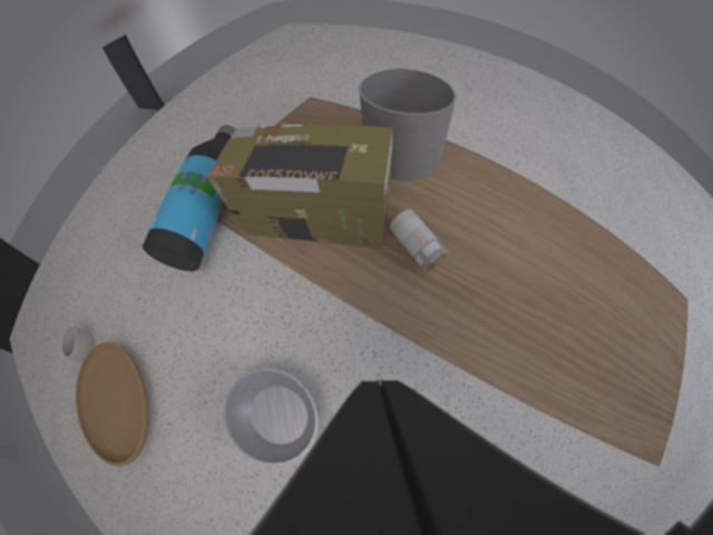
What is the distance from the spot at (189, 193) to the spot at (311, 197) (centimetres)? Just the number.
12.7

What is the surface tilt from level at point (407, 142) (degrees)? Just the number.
88

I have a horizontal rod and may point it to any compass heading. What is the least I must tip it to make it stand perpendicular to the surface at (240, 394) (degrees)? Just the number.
24

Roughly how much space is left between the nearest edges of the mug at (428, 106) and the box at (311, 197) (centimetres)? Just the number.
2.3

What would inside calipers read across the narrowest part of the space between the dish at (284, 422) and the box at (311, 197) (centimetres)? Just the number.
11.8

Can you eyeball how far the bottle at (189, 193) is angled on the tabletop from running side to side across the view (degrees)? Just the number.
84

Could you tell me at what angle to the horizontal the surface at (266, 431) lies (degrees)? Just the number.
2

